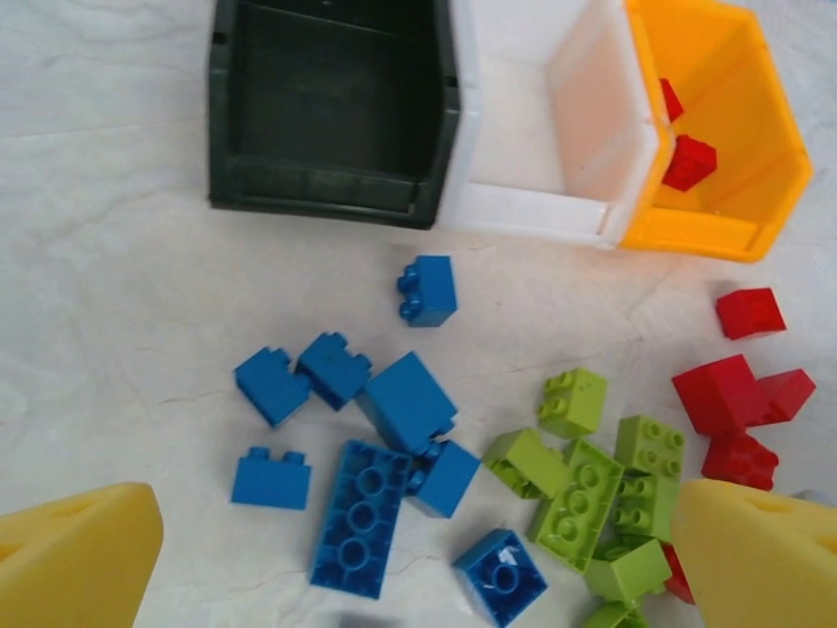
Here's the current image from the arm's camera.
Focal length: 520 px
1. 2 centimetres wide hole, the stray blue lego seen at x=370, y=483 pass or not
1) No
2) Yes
1
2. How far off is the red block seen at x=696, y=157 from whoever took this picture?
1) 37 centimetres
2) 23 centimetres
1
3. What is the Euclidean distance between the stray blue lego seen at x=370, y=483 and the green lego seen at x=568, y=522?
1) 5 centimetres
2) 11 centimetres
2
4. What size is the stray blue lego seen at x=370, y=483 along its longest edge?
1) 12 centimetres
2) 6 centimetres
2
